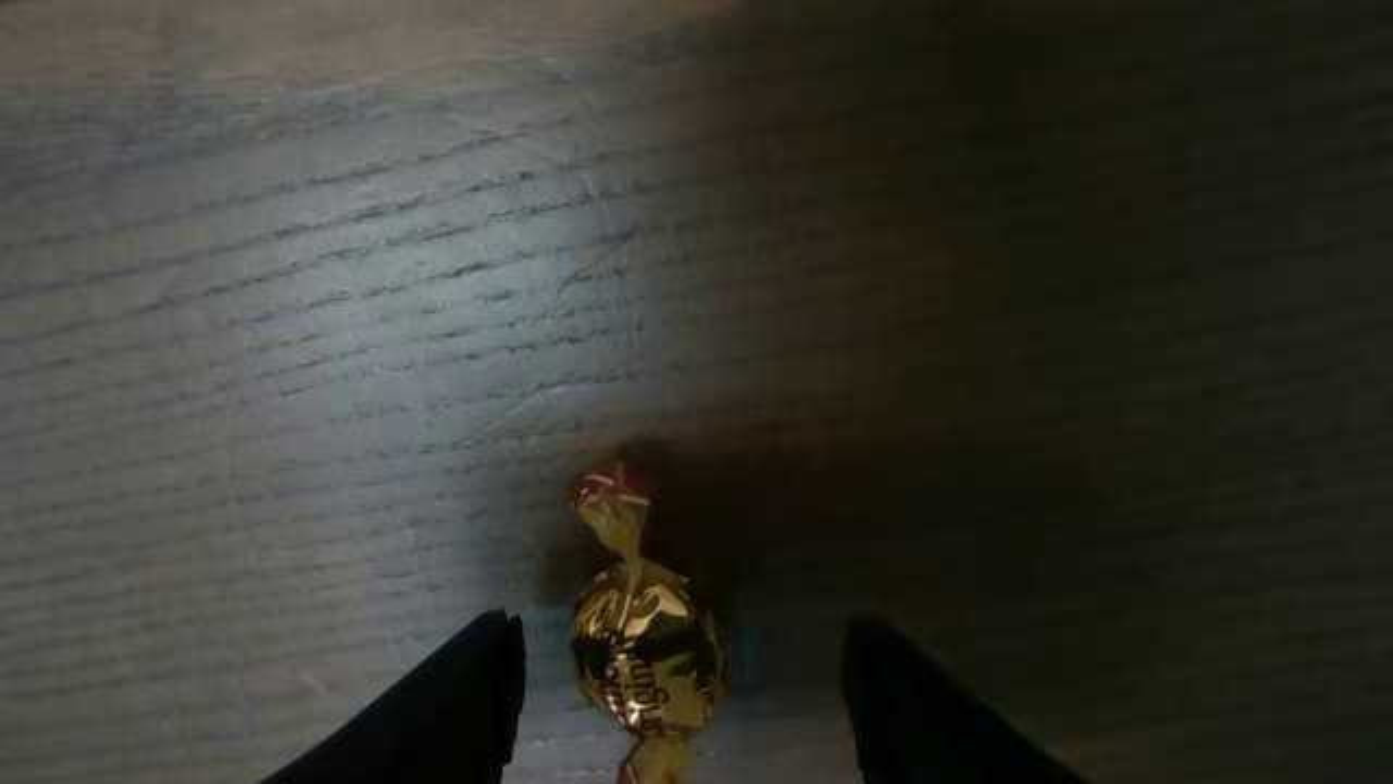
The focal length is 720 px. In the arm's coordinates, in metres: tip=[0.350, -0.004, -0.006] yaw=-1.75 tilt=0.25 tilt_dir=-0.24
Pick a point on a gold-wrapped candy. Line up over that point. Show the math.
Gold-wrapped candy: at (645, 645)
Spot straight below the gripper: (694, 617)
Error right in the image ≈ -0.007 m
Error up in the image ≈ 0.000 m
Image right, in the arm's axes = (cos(yaw), sin(yaw)) = (cos(-1.75), sin(-1.75)) = (-0.178, -0.984)
Image up, in the arm's axes = (-sin(yaw), cos(yaw)) = (0.984, -0.178)
Move = error right × image right + error up × image up = -0.007 × (-0.178, -0.984) + 0.000 × (0.984, -0.178) = (0.001, 0.007) m
Goal = tip + move = (0.350, -0.004) + (0.001, 0.007) = (0.351, 0.003) m
Distance to move = √(0.001² + 0.007²) = 0.007 m
Already lined up (within 0.02 m)? 0.007 < 0.02, so yes
